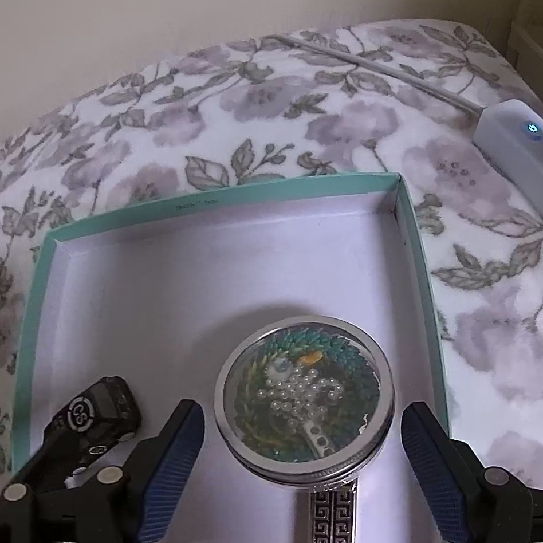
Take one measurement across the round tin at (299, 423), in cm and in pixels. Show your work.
True size ≈ 6.1 cm
Endpoints: (286, 486), (323, 316)
Apparent size = √((323 - 286)² + (486 - 316)²) = 174 px
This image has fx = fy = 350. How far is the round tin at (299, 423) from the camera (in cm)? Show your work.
Depth = focal length × true size / apparent size = 350 × 6.1 / 174 = 12.3 cm
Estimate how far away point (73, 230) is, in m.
0.19
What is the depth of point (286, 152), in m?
0.22
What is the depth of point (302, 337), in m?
0.13
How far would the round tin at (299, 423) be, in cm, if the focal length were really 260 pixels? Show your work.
Depth = focal length × true size / apparent size = 260 × 6.1 / 174 = 9.1 cm
